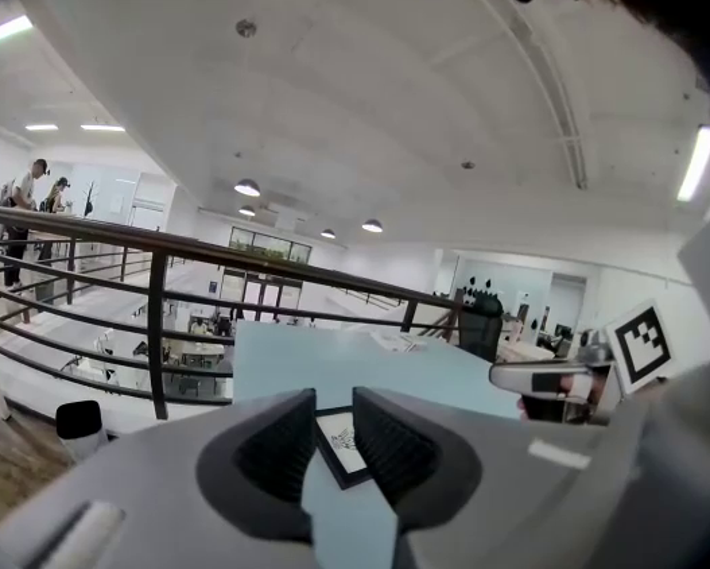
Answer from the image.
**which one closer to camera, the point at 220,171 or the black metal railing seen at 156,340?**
black metal railing seen at 156,340

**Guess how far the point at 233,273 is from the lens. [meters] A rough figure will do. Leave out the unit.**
6.54

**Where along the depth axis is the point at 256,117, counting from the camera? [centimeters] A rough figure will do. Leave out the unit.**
277

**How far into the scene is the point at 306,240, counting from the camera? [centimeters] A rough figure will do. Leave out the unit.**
704

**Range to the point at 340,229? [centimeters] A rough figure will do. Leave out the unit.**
704

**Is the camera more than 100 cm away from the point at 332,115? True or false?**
true

